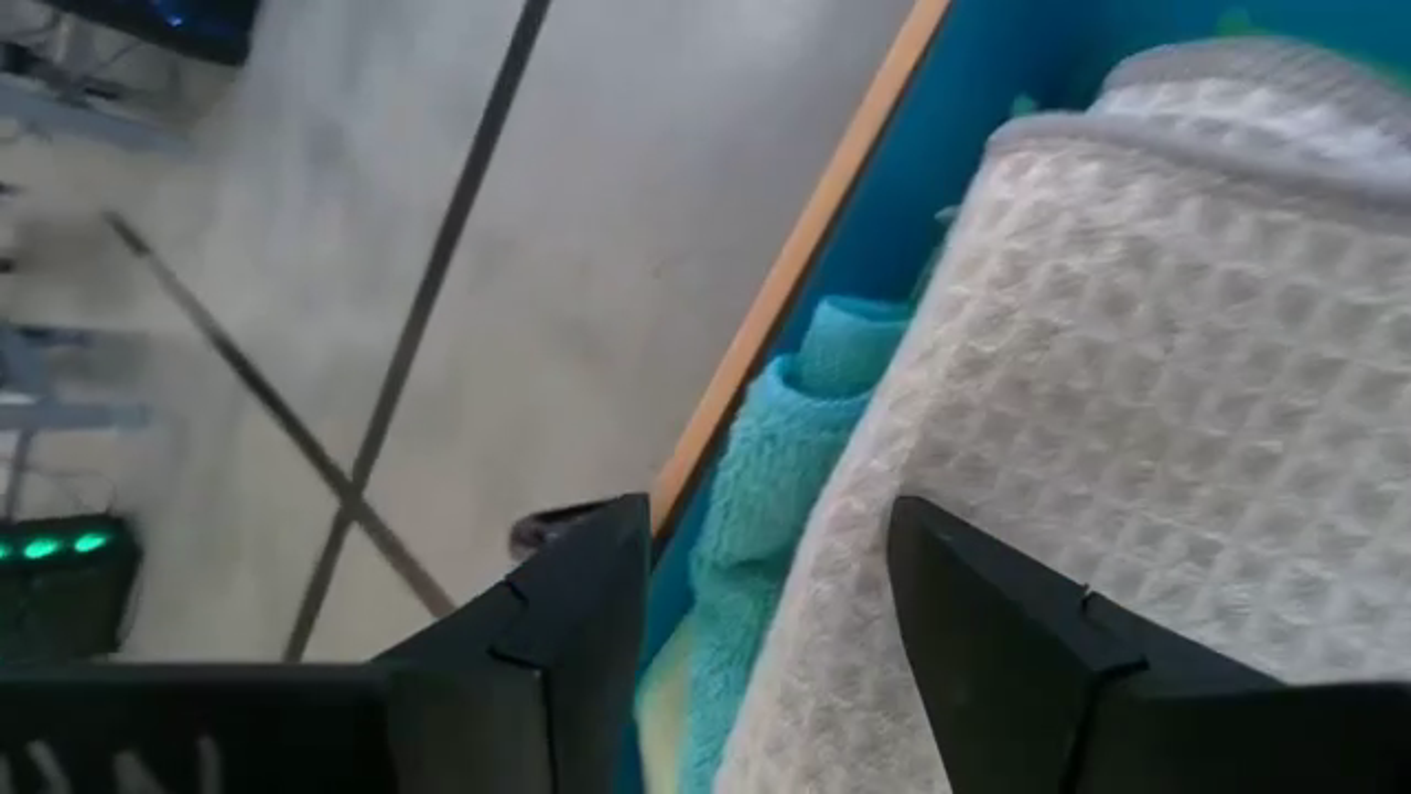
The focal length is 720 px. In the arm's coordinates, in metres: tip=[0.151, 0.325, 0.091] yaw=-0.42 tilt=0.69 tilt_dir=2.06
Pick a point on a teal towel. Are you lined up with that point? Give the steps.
Teal towel: pixel (759, 477)
Spot straight below the gripper: (813, 520)
Gap right in the picture ≈ -0.023 m
Gap up in the picture ≈ 0.006 m
Picture right, in the arm's axes = (cos(yaw), sin(yaw)) = (cos(-0.42), sin(-0.42)) = (0.913, -0.408)
Picture up, in the arm's axes = (-sin(yaw), cos(yaw)) = (0.408, 0.913)
Move = gap right · picture right + gap up · picture up = -0.023 · (0.913, -0.408) + 0.006 · (0.408, 0.913) = (-0.019, 0.015) m
Goal = tip + move = (0.151, 0.325) + (-0.019, 0.015) = (0.132, 0.340) m
Distance to move = √((-0.019)² + 0.015²) = 0.024 m
Lined up (within 0.02 m)? 0.024 ≥ 0.02, so no
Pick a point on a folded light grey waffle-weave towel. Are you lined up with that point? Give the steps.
Folded light grey waffle-weave towel: pixel (1147, 420)
Spot straight below the gripper: (813, 520)
Gap right in the picture ≈ 0.049 m
Gap up in the picture ≈ 0.016 m
Picture right, in the arm's axes = (cos(yaw), sin(yaw)) = (cos(-0.42), sin(-0.42)) = (0.913, -0.408)
Picture up, in the arm's axes = (-sin(yaw), cos(yaw)) = (0.408, 0.913)
Move = gap right · picture right + gap up · picture up = 0.049 · (0.913, -0.408) + 0.016 · (0.408, 0.913) = (0.051, -0.005) m
Goal = tip + move = (0.151, 0.325) + (0.051, -0.005) = (0.202, 0.320) m
Distance to move = √(0.051² + (-0.005)²) = 0.051 m
Lined up (within 0.02 m)? 0.051 ≥ 0.02, so no
